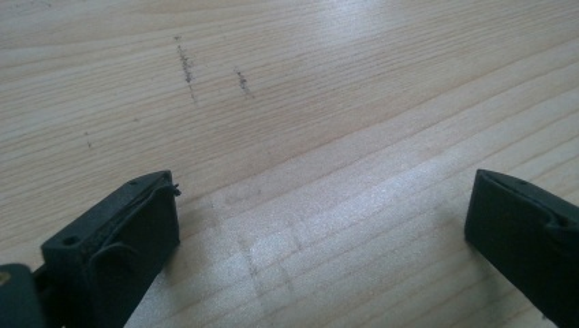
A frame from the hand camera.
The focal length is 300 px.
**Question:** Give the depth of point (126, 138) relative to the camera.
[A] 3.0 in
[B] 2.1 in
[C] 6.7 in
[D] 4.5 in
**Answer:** D

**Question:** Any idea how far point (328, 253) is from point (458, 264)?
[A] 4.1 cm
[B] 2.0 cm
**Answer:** A

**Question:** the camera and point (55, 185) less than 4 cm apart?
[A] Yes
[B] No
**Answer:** B

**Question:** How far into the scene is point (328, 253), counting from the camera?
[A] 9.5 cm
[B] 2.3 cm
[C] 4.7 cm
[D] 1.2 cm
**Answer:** A

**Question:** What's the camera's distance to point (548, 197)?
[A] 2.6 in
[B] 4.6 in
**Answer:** A

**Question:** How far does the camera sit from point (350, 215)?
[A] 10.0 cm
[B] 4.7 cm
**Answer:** A

